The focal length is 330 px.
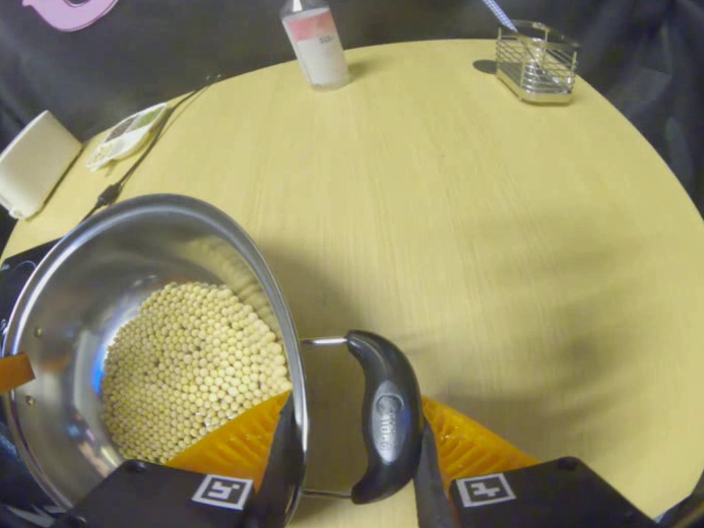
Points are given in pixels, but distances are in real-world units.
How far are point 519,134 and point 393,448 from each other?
33.1 cm

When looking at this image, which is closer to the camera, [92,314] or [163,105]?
[92,314]

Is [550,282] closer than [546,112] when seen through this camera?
Yes

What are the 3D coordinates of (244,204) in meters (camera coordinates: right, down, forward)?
(-0.105, -0.066, 0.304)

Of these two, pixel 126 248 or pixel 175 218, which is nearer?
pixel 175 218

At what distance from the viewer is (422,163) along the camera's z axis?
0.283 meters

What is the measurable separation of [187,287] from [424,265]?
176 millimetres

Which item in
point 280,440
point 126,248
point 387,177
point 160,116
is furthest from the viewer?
point 160,116

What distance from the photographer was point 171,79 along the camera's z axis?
1.625 feet

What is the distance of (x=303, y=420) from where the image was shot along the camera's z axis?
10.8 cm

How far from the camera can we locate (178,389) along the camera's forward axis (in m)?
0.190

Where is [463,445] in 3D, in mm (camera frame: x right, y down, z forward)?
(38, 69, 90)

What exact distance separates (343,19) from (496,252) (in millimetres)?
520

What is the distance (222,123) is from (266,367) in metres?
0.400

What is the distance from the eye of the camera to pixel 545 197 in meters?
0.238

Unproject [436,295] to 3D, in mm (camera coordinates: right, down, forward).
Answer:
(58, 25, 217)

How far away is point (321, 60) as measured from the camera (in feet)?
1.137

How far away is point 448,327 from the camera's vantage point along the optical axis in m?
0.204

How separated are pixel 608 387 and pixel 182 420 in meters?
0.289

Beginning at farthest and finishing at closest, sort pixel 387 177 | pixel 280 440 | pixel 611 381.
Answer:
pixel 387 177, pixel 611 381, pixel 280 440

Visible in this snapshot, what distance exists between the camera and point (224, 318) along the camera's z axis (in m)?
0.206

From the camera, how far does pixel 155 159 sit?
0.403m

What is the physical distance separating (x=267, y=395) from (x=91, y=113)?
0.852 meters
